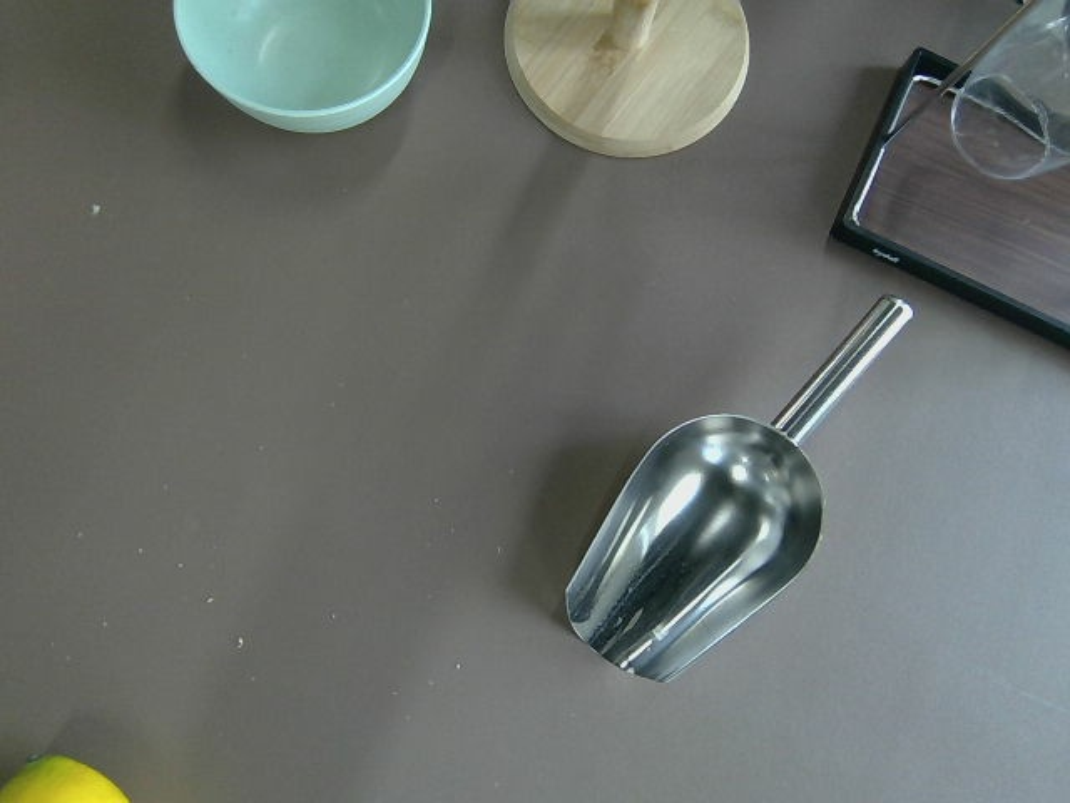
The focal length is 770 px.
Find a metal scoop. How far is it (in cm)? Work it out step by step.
Pixel: (711, 527)
Opposite edges: (591, 644), (857, 378)
Apparent size = sqrt((857 - 591)^2 + (644 - 378)^2) = 376 px
Real size ≈ 19.5 cm
Depth = focal length * real size / apparent size = 770 * 19.5 / 376 = 39.9 cm
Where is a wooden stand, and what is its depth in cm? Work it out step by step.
Pixel: (622, 76)
Opposite edges: (512, 78), (744, 78)
Apparent size = 744 - 512 = 232 px
Real size ≈ 14.1 cm
Depth = focal length * real size / apparent size = 770 * 14.1 / 232 = 46.8 cm
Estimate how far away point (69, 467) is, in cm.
41.2
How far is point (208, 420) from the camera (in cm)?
42.1
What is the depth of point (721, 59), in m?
0.47
